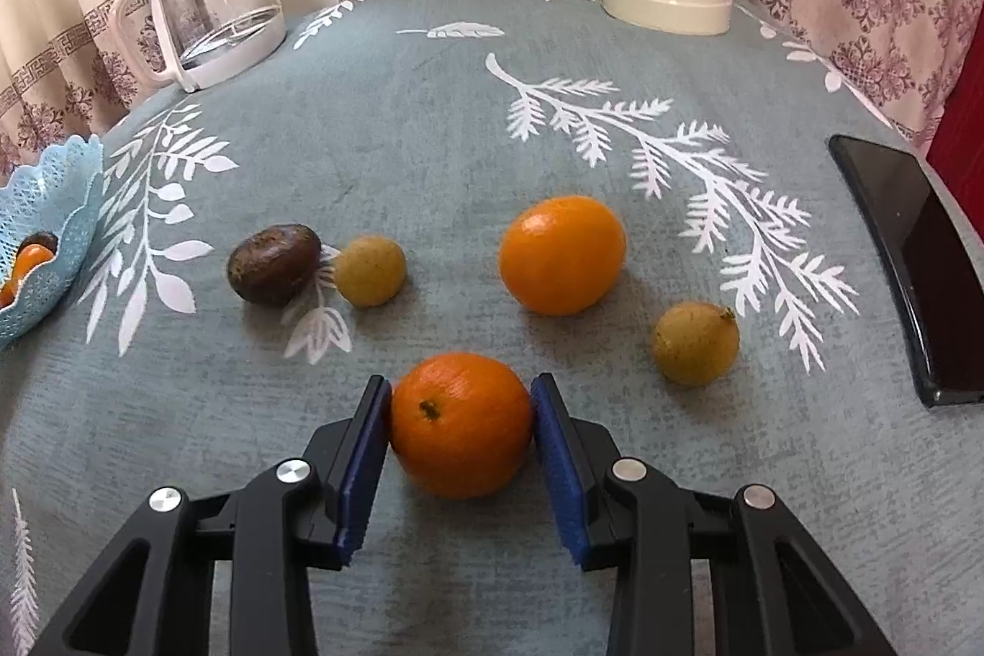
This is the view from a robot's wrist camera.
<question>Which side of the dark round fruit located at [275, 264] is the orange located at [463, 417] not on, left or right?
Options: left | right</question>
<answer>left</answer>
<question>Suppose the robot spins its wrist half a turn around the camera's viewing axis. Would the dark round fruit located at [275, 264] then appear left or right of the orange located at [463, 417]?
Options: left | right</question>
<answer>right</answer>
<question>Which of the dark round fruit located at [275, 264] or the orange located at [463, 417] has the larger y coordinate if y increases downward in the image?
Options: the dark round fruit | the orange</question>
<answer>the orange</answer>
<question>Suppose a cable pulls the dark round fruit located at [275, 264] and the orange located at [463, 417] toward the lens at the same speed. Does the orange located at [463, 417] arrive first?
Options: no | yes</question>
<answer>yes</answer>
